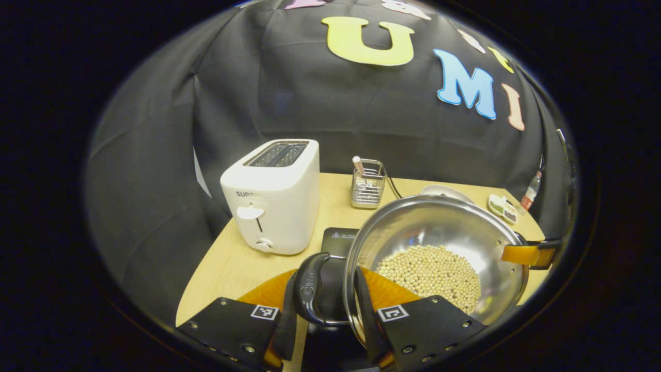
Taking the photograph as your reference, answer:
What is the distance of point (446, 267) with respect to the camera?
18.0 cm

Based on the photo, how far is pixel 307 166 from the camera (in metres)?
0.241

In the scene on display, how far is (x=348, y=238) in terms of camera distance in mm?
262

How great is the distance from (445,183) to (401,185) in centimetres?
23.4

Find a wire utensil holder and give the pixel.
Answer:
[367, 185]

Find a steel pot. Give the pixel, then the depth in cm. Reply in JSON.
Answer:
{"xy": [454, 227], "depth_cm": 21.7}

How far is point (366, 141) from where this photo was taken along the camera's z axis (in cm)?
55.1

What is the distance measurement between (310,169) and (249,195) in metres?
0.114

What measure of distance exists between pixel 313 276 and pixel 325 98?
545mm

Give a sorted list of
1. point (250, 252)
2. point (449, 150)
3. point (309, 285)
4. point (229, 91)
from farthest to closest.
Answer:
point (449, 150) > point (229, 91) > point (250, 252) > point (309, 285)

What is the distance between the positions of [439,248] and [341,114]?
1.660 ft

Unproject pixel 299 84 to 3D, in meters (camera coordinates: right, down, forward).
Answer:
(-0.099, -0.392, 0.433)

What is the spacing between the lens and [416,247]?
0.221 m

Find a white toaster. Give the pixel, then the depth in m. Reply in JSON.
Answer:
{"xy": [273, 201], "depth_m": 0.197}

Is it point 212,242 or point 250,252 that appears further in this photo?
point 212,242

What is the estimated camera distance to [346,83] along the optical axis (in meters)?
0.432

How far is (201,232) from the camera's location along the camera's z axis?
1.619 feet

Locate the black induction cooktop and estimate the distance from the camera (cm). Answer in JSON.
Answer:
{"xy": [338, 238], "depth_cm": 26.2}

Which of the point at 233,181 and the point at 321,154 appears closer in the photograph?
the point at 233,181

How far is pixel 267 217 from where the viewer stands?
212 mm

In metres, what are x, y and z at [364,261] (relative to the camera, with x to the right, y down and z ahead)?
(0.043, 0.100, 0.181)
